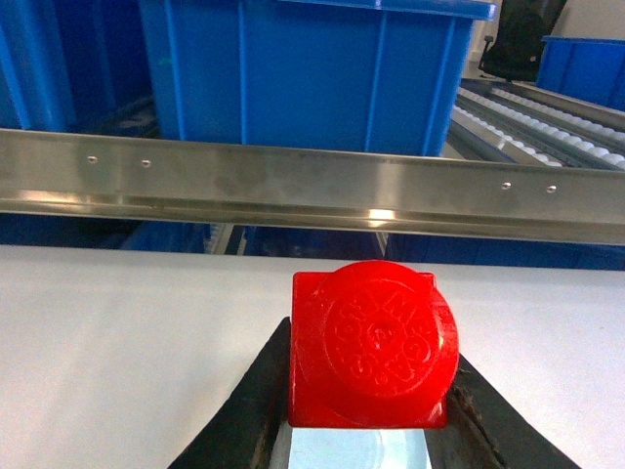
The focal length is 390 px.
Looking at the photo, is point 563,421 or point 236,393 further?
point 563,421

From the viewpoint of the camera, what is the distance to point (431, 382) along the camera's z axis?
68 millimetres

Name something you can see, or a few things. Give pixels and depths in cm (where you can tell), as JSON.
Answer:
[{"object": "bin", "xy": [312, 73], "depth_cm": 39.1}, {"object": "red block", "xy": [371, 342], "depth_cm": 6.7}, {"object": "pale blue plate", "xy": [347, 450]}]

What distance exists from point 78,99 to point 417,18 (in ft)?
1.245

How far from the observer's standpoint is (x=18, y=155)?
0.411m

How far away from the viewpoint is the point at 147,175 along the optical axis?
43.2cm

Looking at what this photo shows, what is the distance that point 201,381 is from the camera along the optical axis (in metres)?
0.395

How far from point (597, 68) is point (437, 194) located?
912 mm

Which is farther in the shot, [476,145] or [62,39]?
[476,145]

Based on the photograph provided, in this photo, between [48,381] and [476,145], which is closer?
[48,381]

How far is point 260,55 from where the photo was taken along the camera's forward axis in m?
0.380

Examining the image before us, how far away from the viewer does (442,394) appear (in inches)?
2.85

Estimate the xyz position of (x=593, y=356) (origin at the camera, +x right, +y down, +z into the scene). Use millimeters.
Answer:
(332, 140, 466)

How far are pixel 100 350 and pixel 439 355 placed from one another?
1.438ft

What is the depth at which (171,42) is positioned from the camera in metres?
0.369

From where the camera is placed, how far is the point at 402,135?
430 millimetres

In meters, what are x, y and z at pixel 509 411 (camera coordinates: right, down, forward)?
(0.033, 0.030, 0.068)

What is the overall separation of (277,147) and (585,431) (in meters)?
0.433
